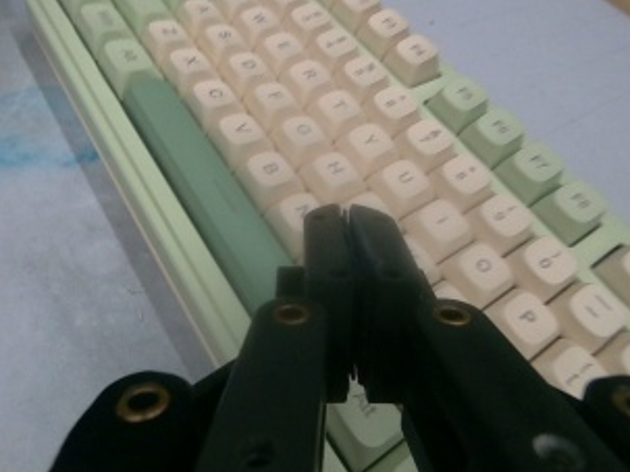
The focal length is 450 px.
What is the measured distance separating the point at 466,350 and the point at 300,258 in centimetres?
7.5

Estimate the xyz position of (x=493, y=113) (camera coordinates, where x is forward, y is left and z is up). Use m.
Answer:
(0.168, -0.067, 0.046)

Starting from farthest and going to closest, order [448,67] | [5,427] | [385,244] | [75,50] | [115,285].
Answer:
[448,67]
[75,50]
[115,285]
[5,427]
[385,244]

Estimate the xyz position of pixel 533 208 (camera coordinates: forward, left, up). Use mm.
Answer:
(158, -76, 9)

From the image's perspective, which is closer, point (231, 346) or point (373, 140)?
point (231, 346)

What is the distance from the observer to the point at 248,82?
0.165 metres

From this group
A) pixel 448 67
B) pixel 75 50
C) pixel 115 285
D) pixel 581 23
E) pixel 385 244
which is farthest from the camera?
pixel 581 23

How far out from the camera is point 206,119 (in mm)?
153

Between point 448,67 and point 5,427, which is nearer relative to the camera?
point 5,427

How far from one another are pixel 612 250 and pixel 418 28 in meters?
0.174

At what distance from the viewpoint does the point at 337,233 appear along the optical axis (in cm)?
9.3

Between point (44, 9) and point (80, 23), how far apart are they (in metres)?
0.021

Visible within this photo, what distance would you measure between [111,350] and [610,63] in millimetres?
329

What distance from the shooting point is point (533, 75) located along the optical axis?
0.263 meters

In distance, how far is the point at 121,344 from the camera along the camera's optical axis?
0.133 m

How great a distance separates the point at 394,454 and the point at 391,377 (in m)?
0.038

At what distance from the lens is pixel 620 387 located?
0.061m

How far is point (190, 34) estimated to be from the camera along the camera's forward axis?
179 mm

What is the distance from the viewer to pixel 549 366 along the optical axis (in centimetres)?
12.4

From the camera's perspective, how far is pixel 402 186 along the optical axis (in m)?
0.150

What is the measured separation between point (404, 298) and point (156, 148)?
104mm

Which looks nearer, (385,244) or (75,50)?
(385,244)

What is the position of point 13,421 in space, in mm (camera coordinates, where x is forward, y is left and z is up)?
(117, 79, -49)
